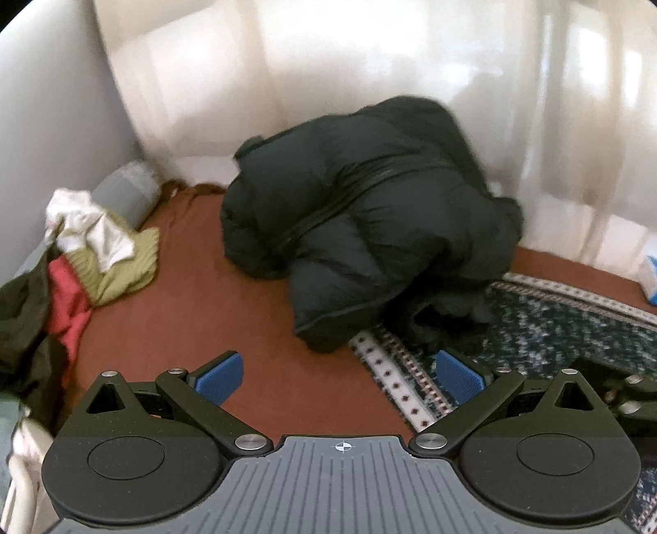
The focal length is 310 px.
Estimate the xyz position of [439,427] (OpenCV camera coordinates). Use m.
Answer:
(0.024, 0.036, 0.065)

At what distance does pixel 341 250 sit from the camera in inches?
12.86

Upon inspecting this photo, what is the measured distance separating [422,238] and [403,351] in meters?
0.16

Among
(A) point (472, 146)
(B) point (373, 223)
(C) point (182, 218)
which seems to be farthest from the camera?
(C) point (182, 218)

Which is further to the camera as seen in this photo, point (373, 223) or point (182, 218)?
point (182, 218)

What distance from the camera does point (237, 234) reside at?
442mm

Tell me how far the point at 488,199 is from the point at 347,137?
7.68 inches

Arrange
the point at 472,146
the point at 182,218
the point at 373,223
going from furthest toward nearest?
the point at 182,218 > the point at 472,146 > the point at 373,223

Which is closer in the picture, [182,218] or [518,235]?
[518,235]

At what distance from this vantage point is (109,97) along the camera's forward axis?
0.52 meters

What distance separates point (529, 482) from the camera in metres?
0.04

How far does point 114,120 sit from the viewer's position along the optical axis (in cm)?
57.2

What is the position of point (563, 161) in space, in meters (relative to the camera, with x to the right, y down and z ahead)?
(0.369, -0.199, 0.375)

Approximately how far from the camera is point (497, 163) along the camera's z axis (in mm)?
433

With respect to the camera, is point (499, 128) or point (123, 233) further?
point (123, 233)

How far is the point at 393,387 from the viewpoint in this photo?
347 millimetres

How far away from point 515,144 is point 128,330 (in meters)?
0.72

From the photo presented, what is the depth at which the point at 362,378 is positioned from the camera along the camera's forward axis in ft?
1.18

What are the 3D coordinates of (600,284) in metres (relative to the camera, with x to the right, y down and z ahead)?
(0.487, 0.006, 0.418)

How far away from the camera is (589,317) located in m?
0.37

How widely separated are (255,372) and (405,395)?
0.19 m

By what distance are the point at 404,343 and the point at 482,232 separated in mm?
172

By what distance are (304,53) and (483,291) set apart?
0.47 meters
